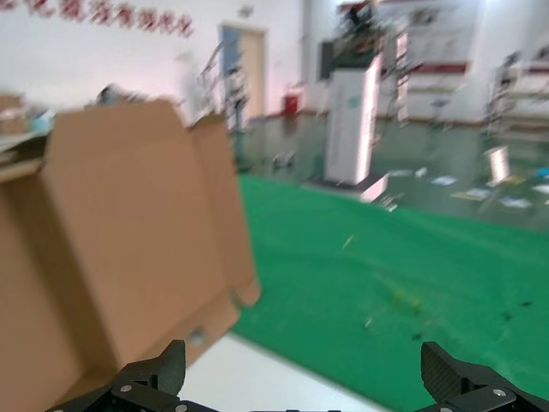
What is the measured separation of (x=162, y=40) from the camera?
4859mm

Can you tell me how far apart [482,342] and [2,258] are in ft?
1.777

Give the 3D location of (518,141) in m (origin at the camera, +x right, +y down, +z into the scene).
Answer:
(3.991, -1.101, 5.477)

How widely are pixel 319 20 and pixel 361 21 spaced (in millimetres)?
4879

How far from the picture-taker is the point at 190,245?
43.7 cm

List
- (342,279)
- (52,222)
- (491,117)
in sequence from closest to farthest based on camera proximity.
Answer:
1. (52,222)
2. (342,279)
3. (491,117)

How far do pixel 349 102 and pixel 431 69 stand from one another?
4.775 metres

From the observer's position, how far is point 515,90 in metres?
5.581

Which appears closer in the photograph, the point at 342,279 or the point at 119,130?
the point at 119,130

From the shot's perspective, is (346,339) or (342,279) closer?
(346,339)

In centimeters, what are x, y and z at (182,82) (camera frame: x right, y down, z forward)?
(-148.3, -197.3, 527.7)

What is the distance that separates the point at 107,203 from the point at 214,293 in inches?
8.13

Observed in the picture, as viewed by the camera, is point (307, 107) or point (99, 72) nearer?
point (99, 72)

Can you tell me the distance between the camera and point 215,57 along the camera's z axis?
564.8 centimetres

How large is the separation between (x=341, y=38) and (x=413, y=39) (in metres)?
4.605

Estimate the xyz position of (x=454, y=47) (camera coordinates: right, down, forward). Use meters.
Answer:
(3.162, -2.851, 5.912)

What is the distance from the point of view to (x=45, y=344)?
33.2cm

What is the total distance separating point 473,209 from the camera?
111.89 inches

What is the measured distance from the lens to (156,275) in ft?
1.302

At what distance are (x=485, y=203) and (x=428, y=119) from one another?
3991mm

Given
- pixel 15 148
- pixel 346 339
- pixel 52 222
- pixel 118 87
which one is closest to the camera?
pixel 52 222

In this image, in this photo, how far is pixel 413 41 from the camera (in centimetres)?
624.6

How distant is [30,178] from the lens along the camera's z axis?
0.290m
